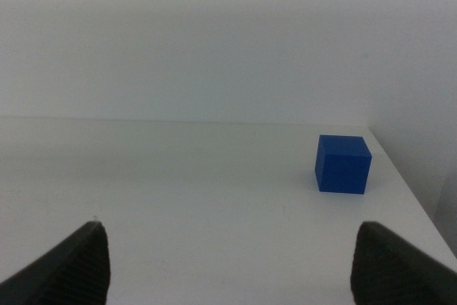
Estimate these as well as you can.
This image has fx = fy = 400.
The gap between the jaw tips and the blue cube is about 36.6 cm.
